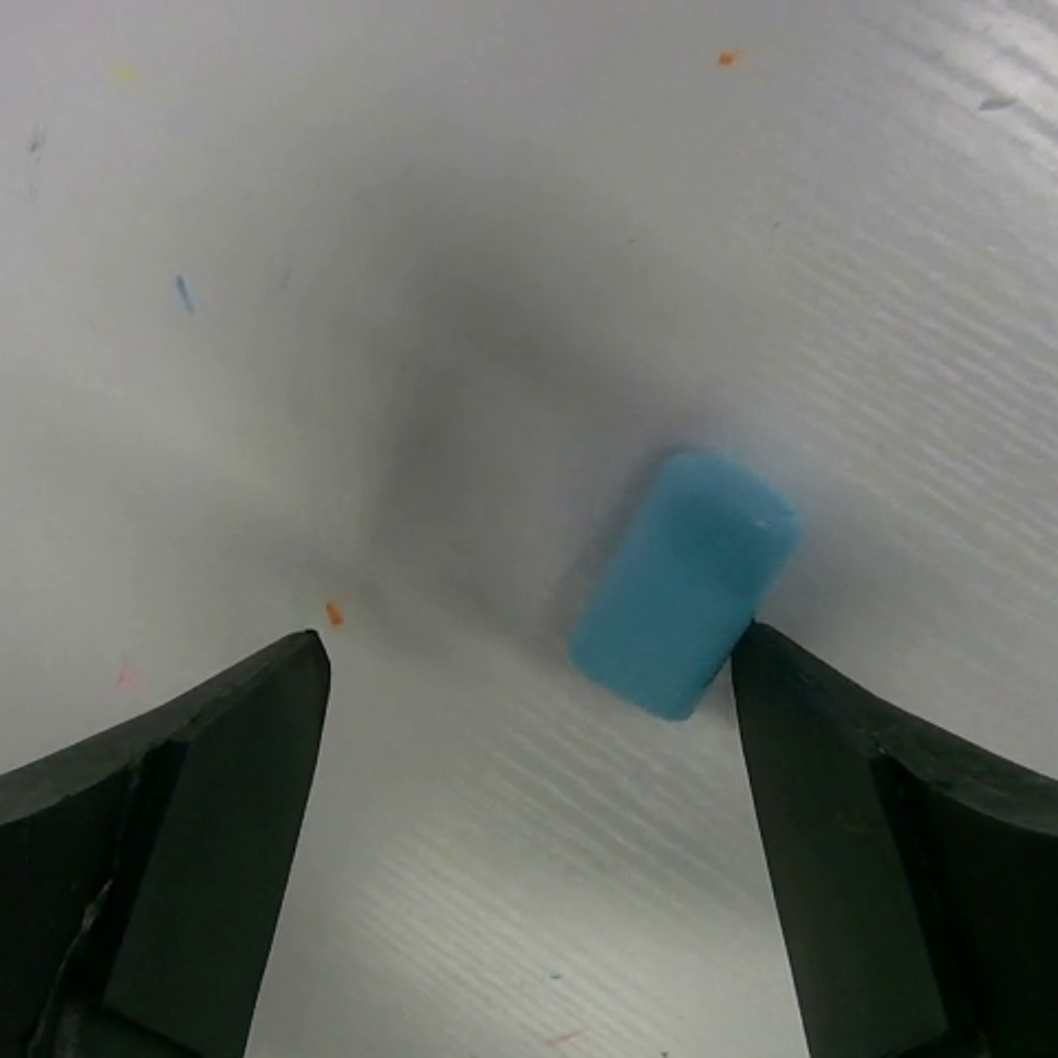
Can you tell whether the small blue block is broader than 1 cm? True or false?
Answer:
True
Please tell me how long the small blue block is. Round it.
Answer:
Approximately 5 cm
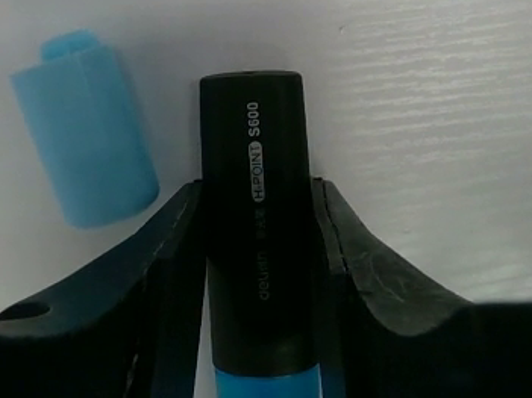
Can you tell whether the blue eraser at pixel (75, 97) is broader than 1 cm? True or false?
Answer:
True
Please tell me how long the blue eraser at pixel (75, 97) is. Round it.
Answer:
Approximately 4 cm
